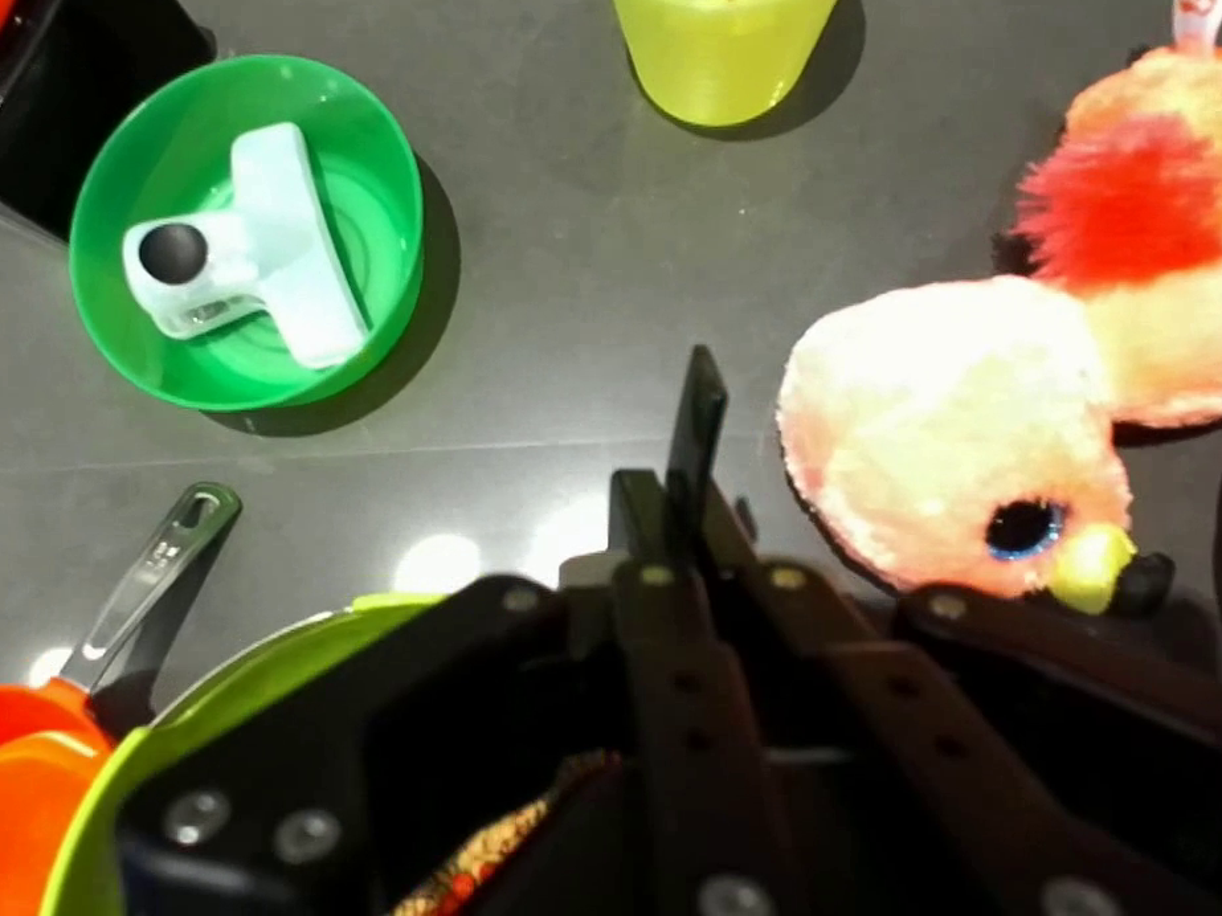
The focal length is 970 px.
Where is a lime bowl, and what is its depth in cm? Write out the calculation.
Pixel: (227, 371)
Endpoints: (246, 56), (246, 409)
Size in the image = 409 - 56 = 353 px
True size ≈ 11.8 cm
Distance from the camera = focal length * true size / size in the image = 970 * 11.8 / 353 = 32.4 cm
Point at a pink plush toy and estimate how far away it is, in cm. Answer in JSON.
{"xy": [963, 384], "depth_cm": 23.8}
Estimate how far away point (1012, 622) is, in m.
0.117
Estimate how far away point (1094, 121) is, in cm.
27.5
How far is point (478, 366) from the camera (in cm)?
34.0
